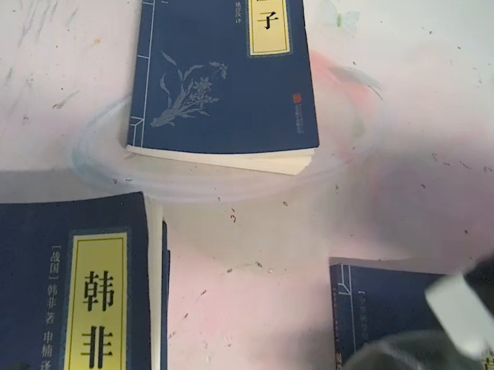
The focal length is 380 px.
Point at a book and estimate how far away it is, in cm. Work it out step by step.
Pixel: (222, 80)
Opposite edges: (137, 44), (309, 63)
Apparent size = sqrt((309 - 137)^2 + (63 - 44)^2) = 173 px
Real size: about 12.9 cm
Depth = focal length * real size / apparent size = 380 * 12.9 / 173 = 28.3 cm
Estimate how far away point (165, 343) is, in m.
0.209
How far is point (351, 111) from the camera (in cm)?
32.6
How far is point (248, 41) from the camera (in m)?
0.296
